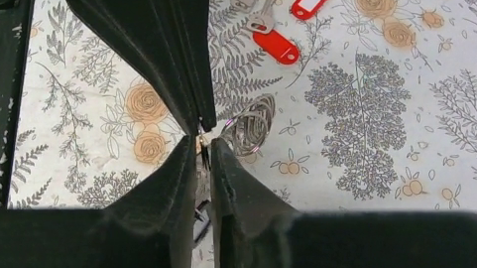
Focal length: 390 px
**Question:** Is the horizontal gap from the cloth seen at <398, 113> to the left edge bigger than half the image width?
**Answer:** Yes.

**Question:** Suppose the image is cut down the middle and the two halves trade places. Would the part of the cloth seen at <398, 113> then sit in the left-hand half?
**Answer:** Yes.

